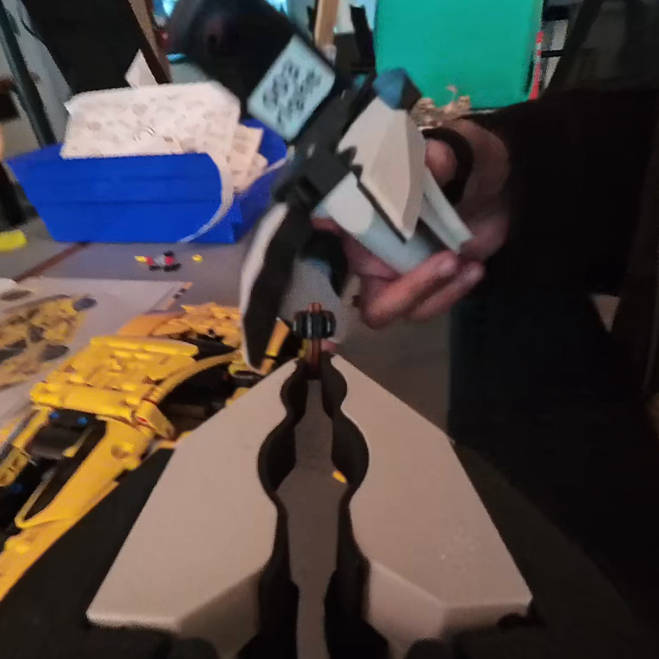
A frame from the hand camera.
The yellow Lego car at pixel (40, 448) has a depth from the camera of nineteen centimetres.
The camera's distance to the short dark red axle at pixel (314, 356) comes out to fourteen centimetres.
The spot at (192, 51) appears at a camera distance of twenty-four centimetres.
The range from the camera to the spot at (567, 338) is thirty centimetres.
Of the two, the spot at (634, 29) and the spot at (39, 167), the farther is the spot at (634, 29).
The spot at (271, 121) is at a depth of twenty-seven centimetres.
